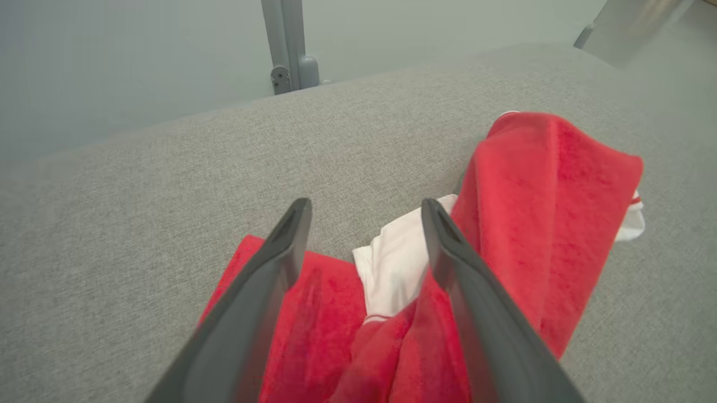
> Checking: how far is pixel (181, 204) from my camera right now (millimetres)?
roughly 173mm
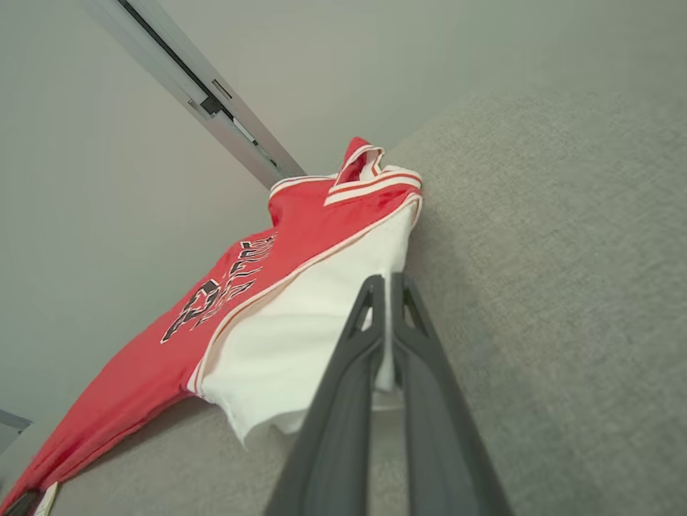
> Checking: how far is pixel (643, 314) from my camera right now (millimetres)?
roughly 111mm
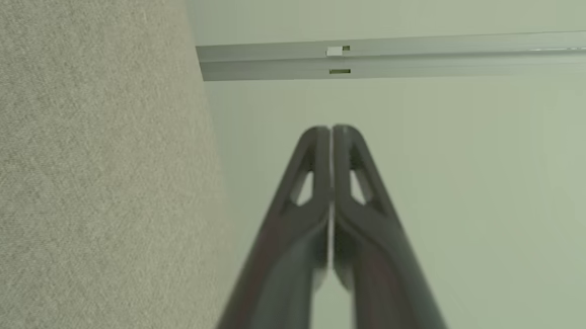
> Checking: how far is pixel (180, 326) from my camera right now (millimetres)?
roughly 378mm
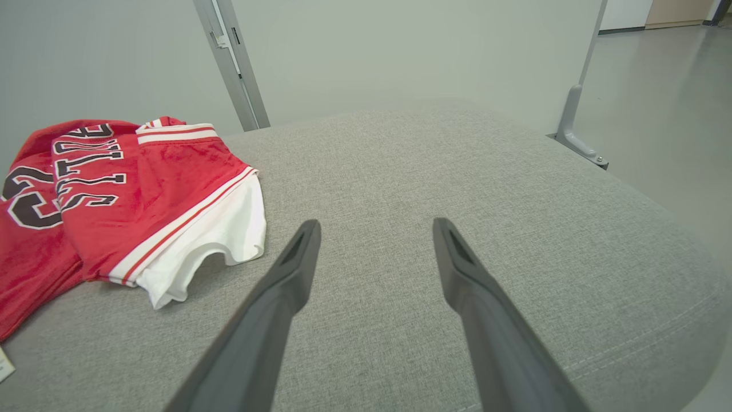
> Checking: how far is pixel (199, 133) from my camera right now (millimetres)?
roughly 300mm
